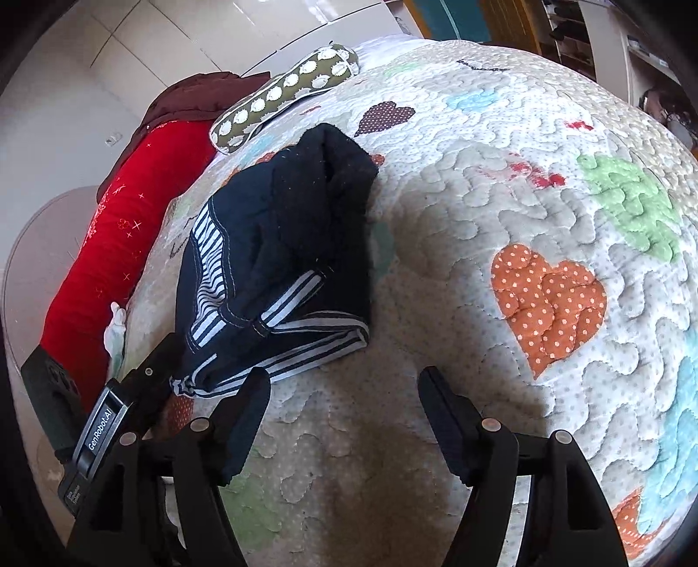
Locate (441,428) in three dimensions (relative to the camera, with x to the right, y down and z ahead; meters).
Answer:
(0.033, 0.044, 0.081)

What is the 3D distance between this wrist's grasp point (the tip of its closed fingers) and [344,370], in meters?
0.003

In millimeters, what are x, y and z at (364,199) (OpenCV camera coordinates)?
(12, -60, 150)

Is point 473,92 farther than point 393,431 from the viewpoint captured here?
Yes

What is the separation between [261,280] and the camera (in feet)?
0.443

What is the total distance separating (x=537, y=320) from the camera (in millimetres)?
92

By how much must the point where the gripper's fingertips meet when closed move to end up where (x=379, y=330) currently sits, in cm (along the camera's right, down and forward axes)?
(1.6, -2.2, 0.4)

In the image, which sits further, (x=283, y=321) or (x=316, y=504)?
(x=283, y=321)

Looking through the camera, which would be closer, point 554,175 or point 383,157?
point 554,175

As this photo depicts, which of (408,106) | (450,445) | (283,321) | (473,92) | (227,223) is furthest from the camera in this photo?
(408,106)

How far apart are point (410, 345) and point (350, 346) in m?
0.030

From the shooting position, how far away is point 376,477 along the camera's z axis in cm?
9.7

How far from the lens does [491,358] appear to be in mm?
98

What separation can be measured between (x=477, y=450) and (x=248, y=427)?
7.5 cm

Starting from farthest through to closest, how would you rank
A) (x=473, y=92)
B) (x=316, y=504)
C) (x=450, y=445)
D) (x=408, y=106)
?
(x=408, y=106)
(x=473, y=92)
(x=316, y=504)
(x=450, y=445)

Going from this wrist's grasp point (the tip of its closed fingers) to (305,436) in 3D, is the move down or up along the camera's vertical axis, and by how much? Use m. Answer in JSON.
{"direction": "down", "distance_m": 0.033}

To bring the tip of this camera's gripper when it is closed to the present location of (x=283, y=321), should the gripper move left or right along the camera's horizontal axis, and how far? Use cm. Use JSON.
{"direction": "left", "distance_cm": 3.4}

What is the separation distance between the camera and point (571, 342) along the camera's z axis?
0.263 feet

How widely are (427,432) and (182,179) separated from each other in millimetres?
823

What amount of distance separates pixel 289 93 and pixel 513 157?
1.761 ft

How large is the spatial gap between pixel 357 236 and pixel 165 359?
0.144 m

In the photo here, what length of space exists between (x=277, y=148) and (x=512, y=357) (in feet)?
1.305

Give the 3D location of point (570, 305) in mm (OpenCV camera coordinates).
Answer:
(97, 2, 85)

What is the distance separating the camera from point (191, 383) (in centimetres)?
15.9

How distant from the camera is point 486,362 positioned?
0.325 ft

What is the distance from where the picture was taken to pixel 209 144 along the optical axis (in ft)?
2.258

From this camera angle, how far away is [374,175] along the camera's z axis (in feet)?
0.476
